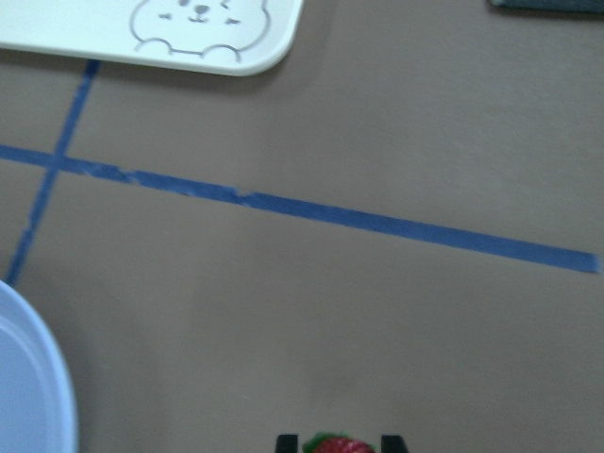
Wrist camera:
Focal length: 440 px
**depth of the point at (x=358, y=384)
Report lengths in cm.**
21.8 cm

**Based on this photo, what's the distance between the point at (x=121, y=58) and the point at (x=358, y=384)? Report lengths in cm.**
25.6 cm

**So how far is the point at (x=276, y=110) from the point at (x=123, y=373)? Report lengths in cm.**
17.7 cm

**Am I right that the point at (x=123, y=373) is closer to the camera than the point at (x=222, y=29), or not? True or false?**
True

